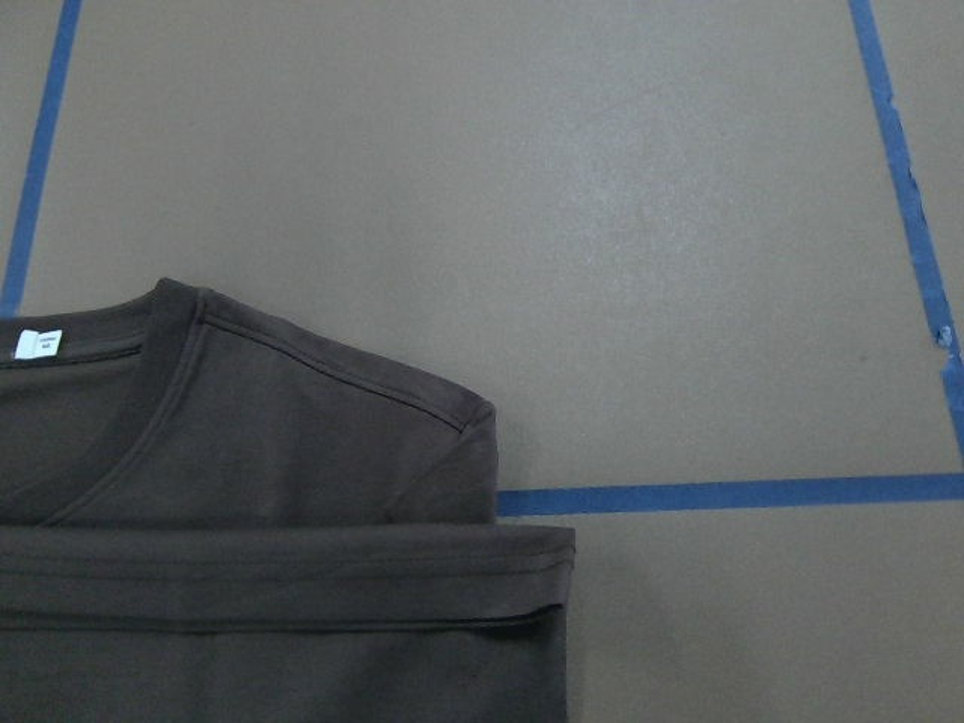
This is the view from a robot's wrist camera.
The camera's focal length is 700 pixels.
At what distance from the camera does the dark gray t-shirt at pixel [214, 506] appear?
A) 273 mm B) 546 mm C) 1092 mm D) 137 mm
A)
